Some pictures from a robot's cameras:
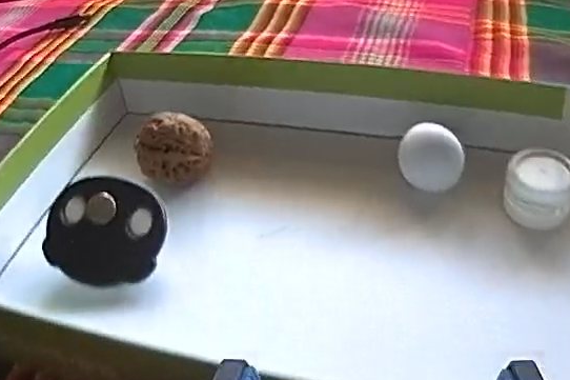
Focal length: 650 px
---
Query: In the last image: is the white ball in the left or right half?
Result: right
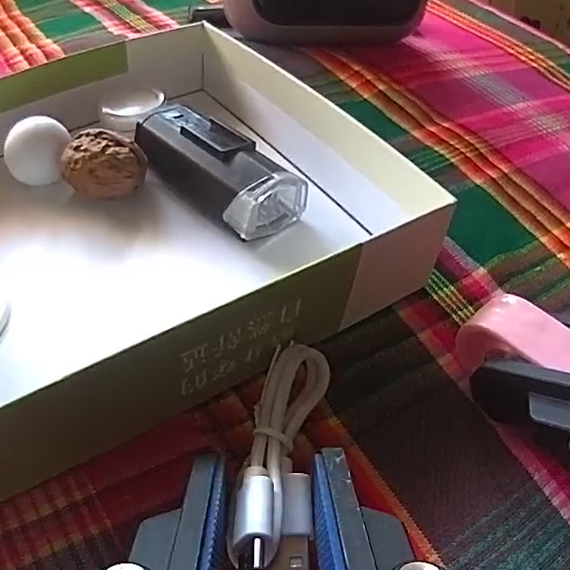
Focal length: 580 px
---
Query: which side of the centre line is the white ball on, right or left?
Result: left
